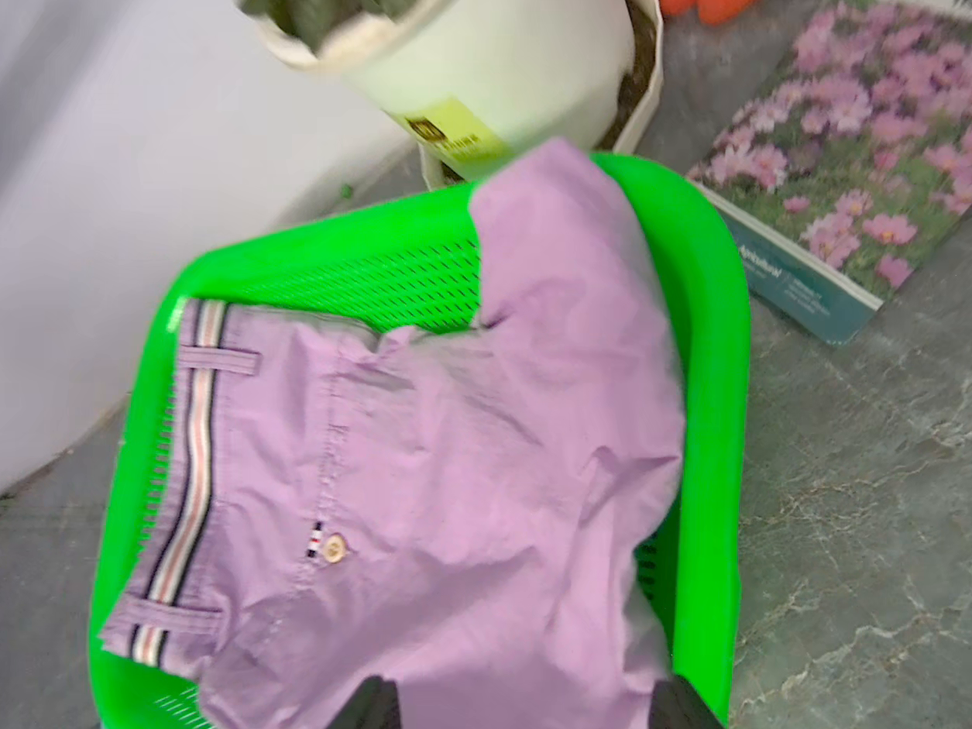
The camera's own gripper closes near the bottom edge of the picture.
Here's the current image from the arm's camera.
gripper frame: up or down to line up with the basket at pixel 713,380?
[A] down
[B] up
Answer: [B]
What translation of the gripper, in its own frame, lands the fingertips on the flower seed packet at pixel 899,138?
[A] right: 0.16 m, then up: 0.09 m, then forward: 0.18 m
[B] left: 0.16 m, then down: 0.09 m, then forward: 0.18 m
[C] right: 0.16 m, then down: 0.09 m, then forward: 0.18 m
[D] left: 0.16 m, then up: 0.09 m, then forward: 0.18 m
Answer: [A]
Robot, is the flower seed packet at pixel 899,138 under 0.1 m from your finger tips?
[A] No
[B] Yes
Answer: [A]
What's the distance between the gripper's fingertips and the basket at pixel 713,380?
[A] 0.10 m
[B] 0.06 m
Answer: [A]
